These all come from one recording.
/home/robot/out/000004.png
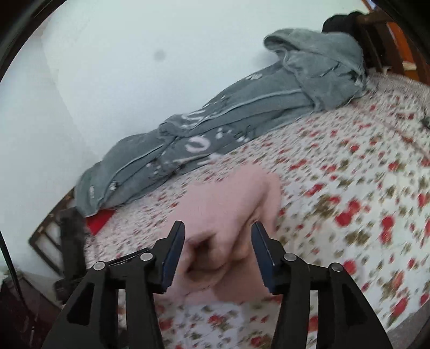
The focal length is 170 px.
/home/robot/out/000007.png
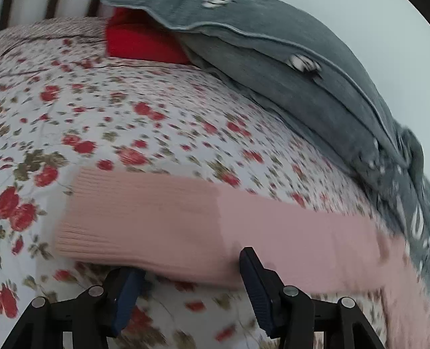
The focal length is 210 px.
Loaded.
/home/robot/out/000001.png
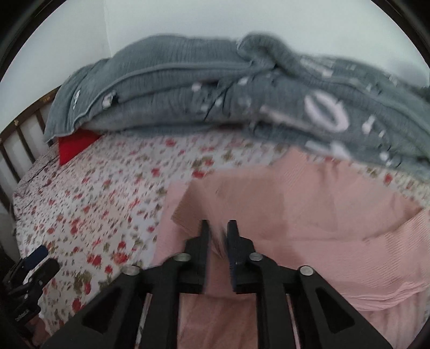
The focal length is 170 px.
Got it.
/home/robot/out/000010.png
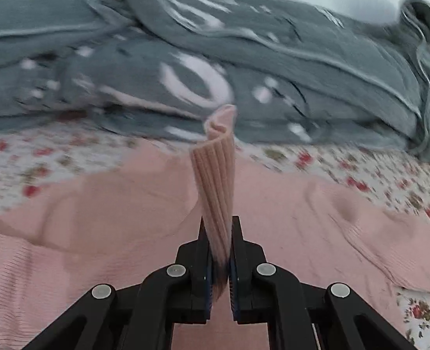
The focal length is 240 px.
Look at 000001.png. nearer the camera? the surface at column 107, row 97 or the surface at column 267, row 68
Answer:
The surface at column 267, row 68.
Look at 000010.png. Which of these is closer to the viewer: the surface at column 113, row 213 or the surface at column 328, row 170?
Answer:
The surface at column 113, row 213.
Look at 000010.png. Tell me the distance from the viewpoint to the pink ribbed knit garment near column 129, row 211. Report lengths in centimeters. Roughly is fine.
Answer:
23cm.
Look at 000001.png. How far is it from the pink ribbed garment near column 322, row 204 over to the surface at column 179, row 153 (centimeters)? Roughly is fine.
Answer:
28cm.
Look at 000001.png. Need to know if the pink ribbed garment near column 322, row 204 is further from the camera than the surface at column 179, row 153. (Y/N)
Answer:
N.
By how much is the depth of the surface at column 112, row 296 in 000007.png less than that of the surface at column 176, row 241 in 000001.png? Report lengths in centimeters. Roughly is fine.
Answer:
10cm.
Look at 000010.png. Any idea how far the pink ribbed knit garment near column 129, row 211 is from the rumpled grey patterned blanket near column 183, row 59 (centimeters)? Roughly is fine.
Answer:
20cm.
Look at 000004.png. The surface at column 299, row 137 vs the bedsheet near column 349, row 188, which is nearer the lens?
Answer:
The bedsheet near column 349, row 188.
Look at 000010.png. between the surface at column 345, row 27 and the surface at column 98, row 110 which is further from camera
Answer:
The surface at column 345, row 27.
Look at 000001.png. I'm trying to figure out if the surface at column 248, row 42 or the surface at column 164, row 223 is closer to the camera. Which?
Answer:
The surface at column 164, row 223.
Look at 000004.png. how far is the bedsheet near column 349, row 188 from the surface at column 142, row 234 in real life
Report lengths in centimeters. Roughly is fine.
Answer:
51cm.
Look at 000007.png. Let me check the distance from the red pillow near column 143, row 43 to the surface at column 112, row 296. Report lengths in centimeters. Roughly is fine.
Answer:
52cm.
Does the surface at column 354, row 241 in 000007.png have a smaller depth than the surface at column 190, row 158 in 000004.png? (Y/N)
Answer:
Y.
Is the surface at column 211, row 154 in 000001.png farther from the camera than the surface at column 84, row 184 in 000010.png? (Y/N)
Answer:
Y.
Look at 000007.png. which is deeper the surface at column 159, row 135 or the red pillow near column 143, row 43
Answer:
The red pillow near column 143, row 43.
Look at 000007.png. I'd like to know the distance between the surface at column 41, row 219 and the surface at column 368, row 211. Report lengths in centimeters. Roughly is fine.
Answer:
53cm.
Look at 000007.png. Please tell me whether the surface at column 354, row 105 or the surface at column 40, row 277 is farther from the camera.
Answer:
The surface at column 354, row 105.
